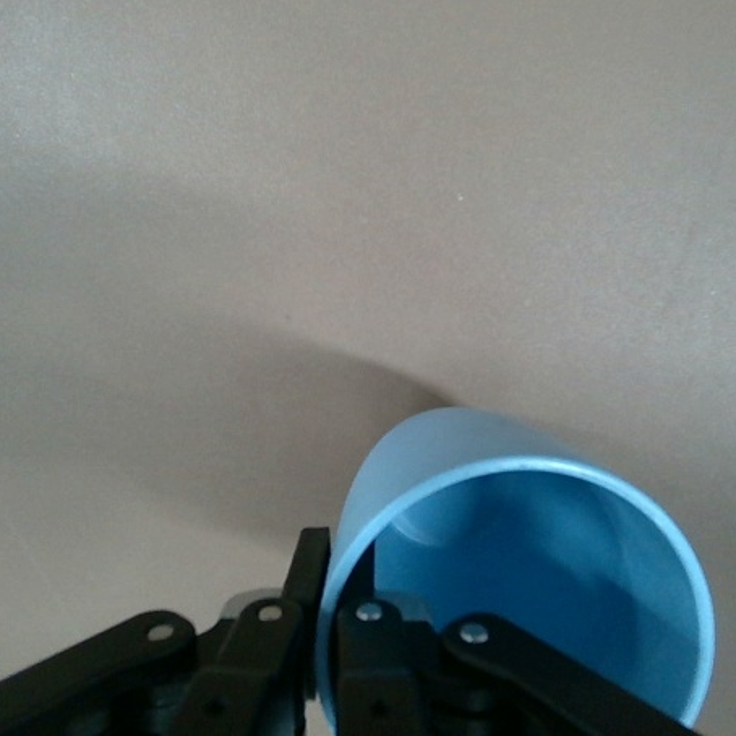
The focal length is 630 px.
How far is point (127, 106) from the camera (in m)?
0.209
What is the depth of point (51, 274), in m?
0.220
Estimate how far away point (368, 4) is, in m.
0.201
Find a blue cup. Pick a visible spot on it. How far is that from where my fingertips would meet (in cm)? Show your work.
Where the fingertips would meet: pixel (335, 591), depth ≈ 16.4 cm
Blue cup: pixel (487, 517), depth ≈ 22.6 cm
Ahead = object depth − fingertip depth = 22.6 − 16.4 = 6.2 cm
Right of the fingertips ≈ 5.1 cm
Down from the fingertips ≈ -0.3 cm
Straight-line distance = √(ahead² + right² + down²) = √(6.2² + 5.1² + (-0.3)²) = 8.0 cm
